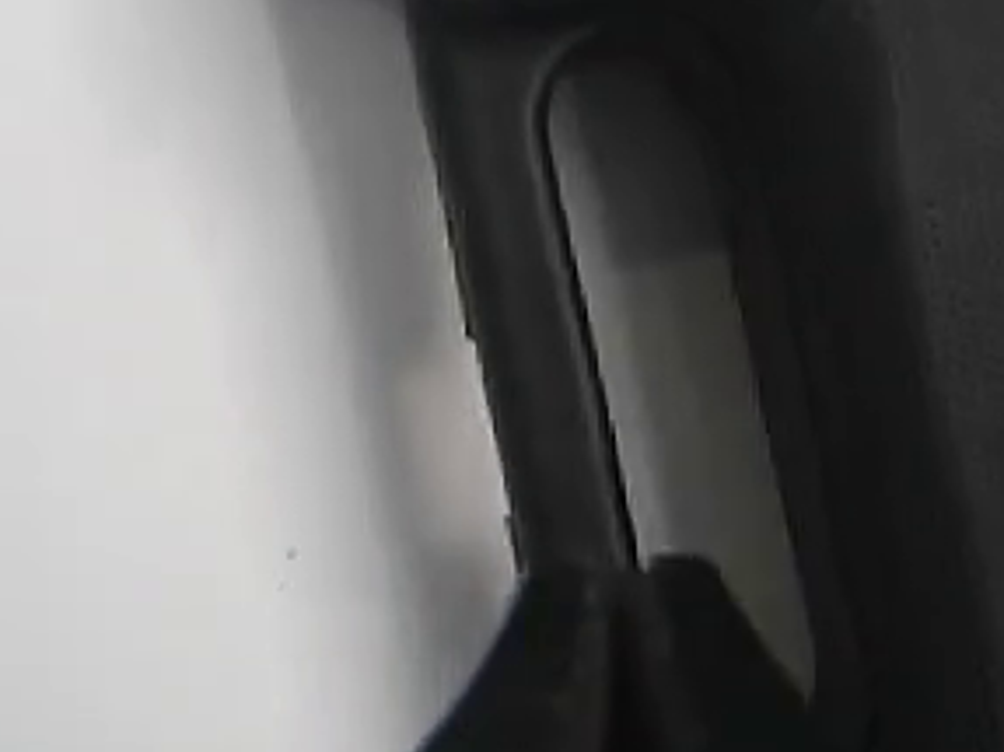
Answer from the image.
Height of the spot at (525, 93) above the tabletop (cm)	3.8
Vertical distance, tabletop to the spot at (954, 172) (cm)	5.9
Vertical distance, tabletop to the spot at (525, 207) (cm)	4.0
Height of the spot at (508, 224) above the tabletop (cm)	4.0
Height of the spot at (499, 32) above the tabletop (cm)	4.2
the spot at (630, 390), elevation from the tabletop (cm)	0.0
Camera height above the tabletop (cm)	25.1
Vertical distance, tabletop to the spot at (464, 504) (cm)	0.0
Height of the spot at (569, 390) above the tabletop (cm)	4.1
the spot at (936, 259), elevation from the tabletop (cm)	5.9
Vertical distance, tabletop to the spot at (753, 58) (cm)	4.8
